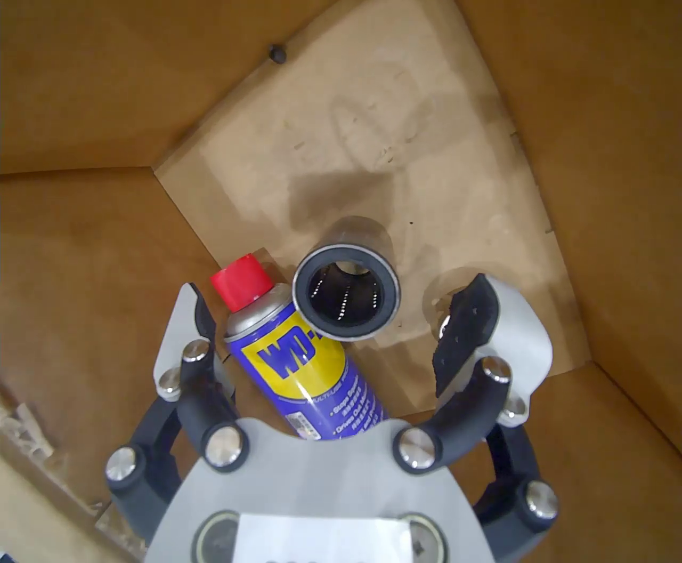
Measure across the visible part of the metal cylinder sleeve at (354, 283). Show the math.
True span ≈ 4.9 cm
Edge pixels: (313, 248), (394, 316)
Apparent span = √((394 − 313)² + (316 − 248)²) = 106 px
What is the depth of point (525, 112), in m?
0.121
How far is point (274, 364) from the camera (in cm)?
14.9
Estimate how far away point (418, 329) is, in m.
0.194
